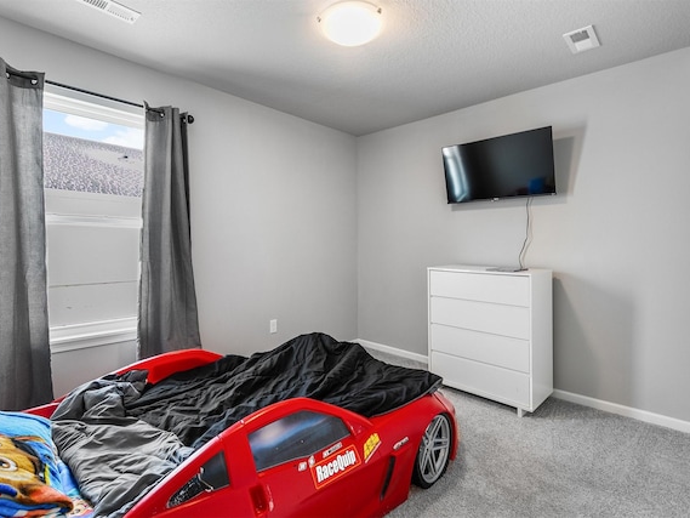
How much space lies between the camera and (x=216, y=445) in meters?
1.18

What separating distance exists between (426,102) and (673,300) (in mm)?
2256

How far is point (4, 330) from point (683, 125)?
4.11 meters

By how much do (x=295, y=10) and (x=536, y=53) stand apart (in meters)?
1.56

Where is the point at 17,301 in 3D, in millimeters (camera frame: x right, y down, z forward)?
(-1802, 233, 1974)

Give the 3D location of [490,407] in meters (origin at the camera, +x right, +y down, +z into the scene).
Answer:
(1.05, 1.07, 2.74)

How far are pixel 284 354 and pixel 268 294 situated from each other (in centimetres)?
127

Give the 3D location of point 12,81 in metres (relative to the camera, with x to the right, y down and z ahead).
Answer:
(-1.83, -0.97, 1.97)

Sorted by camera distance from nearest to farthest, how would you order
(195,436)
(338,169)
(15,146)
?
1. (195,436)
2. (15,146)
3. (338,169)

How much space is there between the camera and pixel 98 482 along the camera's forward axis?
4.02 feet

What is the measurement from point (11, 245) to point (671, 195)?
391 cm

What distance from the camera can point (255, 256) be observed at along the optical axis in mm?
3270

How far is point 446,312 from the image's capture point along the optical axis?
3.00 m

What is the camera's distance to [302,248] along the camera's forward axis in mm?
3678

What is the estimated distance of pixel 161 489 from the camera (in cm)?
107

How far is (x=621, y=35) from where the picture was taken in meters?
2.24

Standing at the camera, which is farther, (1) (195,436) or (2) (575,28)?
(2) (575,28)

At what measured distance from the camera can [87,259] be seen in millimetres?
2375

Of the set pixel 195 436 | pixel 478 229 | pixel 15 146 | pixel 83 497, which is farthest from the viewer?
pixel 478 229

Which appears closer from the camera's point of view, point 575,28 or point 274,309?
point 575,28

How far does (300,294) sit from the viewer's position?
3.67m

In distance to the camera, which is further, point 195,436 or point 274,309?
point 274,309

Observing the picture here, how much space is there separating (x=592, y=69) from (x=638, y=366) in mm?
2053
